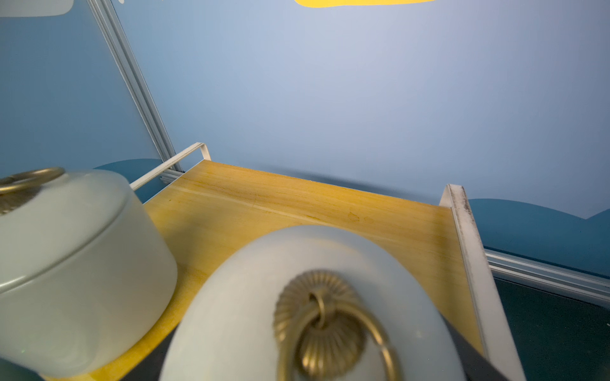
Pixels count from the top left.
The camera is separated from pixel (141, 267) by 115 millimeters.
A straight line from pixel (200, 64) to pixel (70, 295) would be 530 millimeters long.
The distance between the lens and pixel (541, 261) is 430 millimeters.
